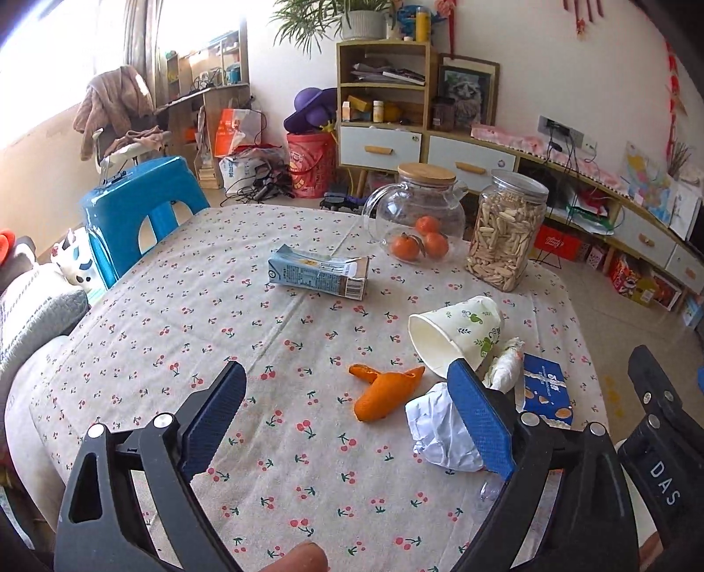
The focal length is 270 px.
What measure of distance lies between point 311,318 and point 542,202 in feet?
1.07

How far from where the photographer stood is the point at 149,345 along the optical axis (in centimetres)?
26.3

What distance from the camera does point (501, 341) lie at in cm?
27.1

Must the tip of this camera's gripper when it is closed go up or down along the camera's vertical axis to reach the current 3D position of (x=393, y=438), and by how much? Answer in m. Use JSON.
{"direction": "down", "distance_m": 0.089}

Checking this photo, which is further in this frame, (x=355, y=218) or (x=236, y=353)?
(x=355, y=218)

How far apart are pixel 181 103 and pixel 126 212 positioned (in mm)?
1883

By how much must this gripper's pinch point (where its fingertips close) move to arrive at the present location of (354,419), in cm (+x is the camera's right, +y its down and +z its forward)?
(0.7, 7.6, 8.7)

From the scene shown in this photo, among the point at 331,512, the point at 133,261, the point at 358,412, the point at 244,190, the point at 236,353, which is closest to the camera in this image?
the point at 331,512

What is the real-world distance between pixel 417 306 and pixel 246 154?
1511 millimetres

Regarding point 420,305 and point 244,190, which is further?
point 244,190

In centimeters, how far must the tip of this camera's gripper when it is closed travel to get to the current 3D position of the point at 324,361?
14.1

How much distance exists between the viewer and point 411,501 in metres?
0.16

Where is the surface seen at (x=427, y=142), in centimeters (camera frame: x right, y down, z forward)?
(32.5, -60.3, 95.1)

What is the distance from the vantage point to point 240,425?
8.01 inches

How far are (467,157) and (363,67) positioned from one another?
576 millimetres

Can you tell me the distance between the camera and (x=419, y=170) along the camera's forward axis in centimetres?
33.9

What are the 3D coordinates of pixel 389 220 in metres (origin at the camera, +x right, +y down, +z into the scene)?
(0.060, -0.100, 0.369)

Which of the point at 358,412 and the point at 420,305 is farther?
the point at 420,305

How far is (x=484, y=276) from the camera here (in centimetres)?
35.3

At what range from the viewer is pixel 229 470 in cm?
17.2

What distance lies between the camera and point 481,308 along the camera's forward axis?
247 millimetres

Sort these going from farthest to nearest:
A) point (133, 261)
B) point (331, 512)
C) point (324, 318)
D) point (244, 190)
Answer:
point (244, 190), point (133, 261), point (324, 318), point (331, 512)

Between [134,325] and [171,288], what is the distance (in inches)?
3.21

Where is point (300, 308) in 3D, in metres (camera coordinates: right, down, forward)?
(-0.054, 0.020, 0.313)

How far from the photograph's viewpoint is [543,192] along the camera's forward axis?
0.26 m

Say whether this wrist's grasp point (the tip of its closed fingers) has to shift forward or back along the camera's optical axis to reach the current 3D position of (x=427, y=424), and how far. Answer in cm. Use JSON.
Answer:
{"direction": "forward", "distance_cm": 3.4}

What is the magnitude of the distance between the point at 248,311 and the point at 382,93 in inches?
50.87
